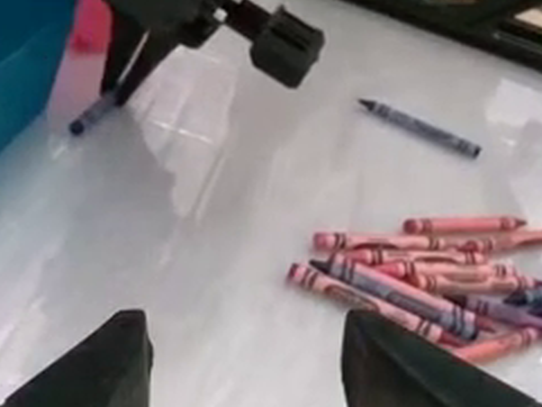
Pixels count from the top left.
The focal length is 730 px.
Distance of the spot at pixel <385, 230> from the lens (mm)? The spot at pixel <385, 230> sits about 438 mm away.
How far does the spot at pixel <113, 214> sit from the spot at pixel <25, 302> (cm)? My estimate is 7.9 cm.
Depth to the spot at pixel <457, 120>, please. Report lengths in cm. The spot at pixel <457, 120> sits about 58.3 cm away.
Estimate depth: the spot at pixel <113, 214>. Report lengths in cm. Its depth is about 37.3 cm.
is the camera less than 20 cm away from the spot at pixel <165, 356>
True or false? False
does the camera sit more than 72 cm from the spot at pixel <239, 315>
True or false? False
